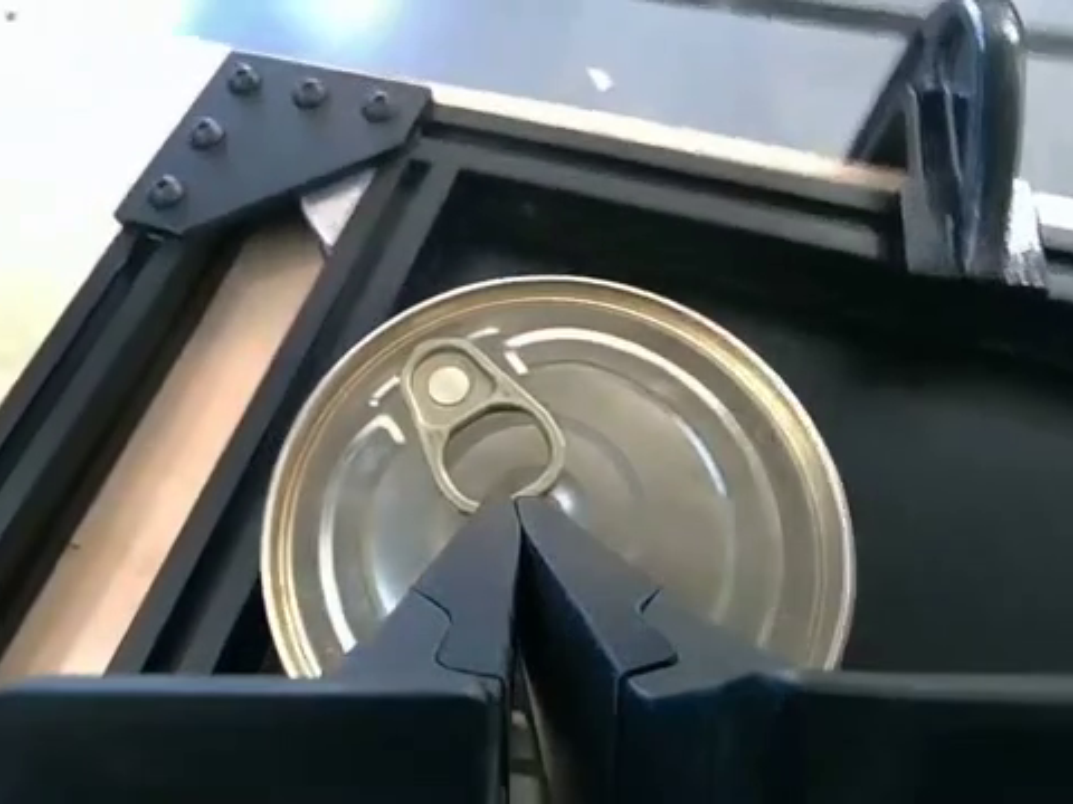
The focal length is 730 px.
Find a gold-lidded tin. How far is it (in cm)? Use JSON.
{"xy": [696, 479], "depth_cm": 11.6}
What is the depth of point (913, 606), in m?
0.127
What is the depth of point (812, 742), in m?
0.035
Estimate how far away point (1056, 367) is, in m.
0.144
